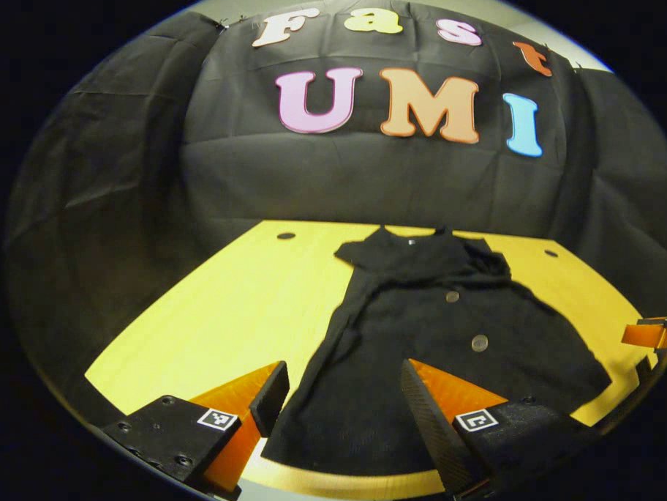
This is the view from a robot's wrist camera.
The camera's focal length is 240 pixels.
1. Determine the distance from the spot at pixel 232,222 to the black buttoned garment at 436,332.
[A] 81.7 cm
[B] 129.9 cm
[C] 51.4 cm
A
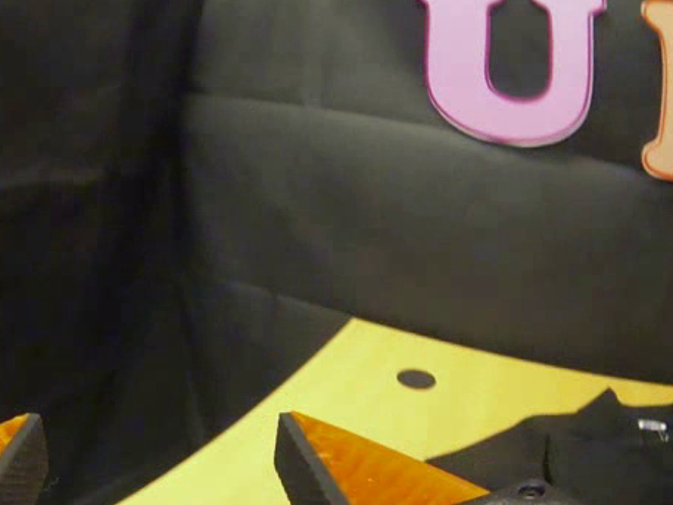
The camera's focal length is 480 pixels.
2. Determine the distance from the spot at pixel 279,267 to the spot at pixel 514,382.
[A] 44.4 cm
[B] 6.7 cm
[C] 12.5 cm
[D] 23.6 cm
A
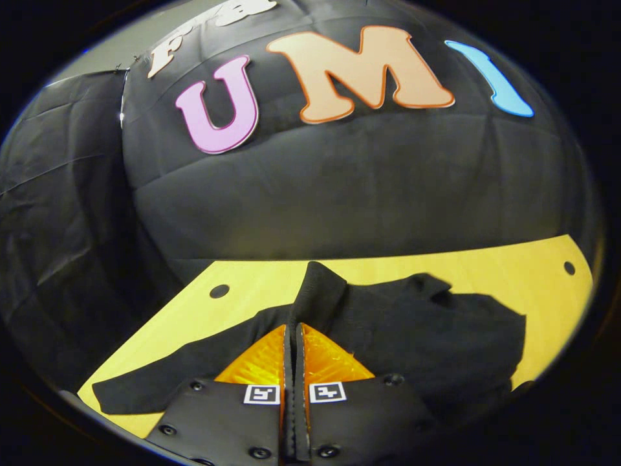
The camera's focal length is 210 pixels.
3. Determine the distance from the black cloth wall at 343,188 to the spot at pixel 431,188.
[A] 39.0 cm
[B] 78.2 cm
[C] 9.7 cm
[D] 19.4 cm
D
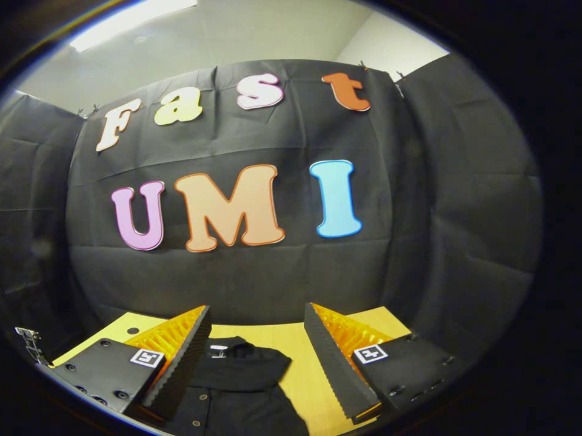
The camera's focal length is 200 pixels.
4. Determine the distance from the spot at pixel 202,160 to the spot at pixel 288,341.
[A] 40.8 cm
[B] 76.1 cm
B
